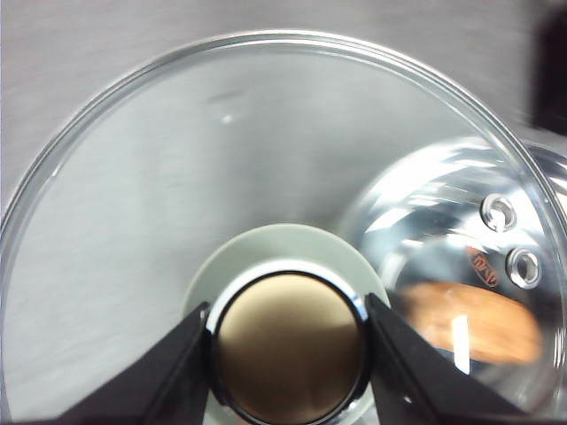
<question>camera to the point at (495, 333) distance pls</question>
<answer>25.0 cm</answer>
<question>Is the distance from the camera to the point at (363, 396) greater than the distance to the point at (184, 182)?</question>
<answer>Nope</answer>
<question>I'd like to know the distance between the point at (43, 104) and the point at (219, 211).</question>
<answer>22.3 cm</answer>
